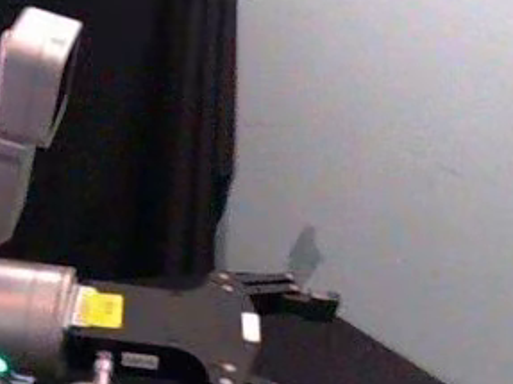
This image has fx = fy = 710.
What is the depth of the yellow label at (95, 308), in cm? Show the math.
Physical size ≈ 2.5 cm
Opposite edges: (75, 304), (124, 314)
Apparent size = √((124 − 75)² + (314 − 304)²) = 50 px
Depth = focal length × physical size ÷ apparent size = 710 × 2.5 ÷ 50 = 35.5 cm
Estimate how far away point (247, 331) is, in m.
0.361
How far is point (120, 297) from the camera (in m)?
0.369
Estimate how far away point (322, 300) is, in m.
0.398
